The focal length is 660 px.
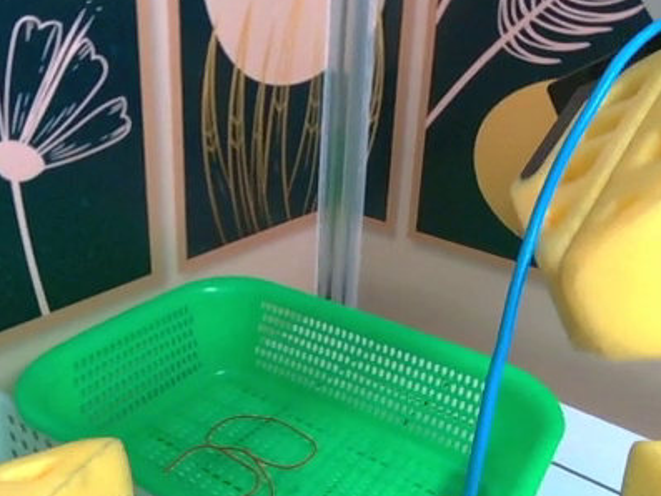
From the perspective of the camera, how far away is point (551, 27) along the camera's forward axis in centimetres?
62.5

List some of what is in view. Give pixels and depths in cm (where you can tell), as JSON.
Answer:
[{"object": "brownish cable", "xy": [242, 456]}, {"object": "green basket", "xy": [505, 396]}, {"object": "metal post", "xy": [347, 62], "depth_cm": 75.7}]

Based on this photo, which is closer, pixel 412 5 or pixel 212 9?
pixel 212 9

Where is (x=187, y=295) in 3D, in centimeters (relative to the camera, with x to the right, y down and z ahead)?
(-13.7, 4.5, 64.2)

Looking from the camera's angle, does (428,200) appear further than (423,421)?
Yes

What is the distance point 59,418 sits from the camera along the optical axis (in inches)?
18.71

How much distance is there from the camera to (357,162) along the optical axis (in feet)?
2.629

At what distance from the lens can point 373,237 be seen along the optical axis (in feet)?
2.745

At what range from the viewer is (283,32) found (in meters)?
0.690

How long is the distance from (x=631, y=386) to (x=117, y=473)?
68.3 centimetres

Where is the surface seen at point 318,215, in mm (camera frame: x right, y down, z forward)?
(-14, -41, 831)

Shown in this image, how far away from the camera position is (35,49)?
491 mm

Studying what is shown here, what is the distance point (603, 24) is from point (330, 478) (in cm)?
47.6

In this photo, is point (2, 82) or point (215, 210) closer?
point (2, 82)

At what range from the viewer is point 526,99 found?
26.05 inches

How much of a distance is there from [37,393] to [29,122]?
202 mm

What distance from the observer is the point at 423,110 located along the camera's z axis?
0.741m

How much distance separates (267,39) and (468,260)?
1.090 feet
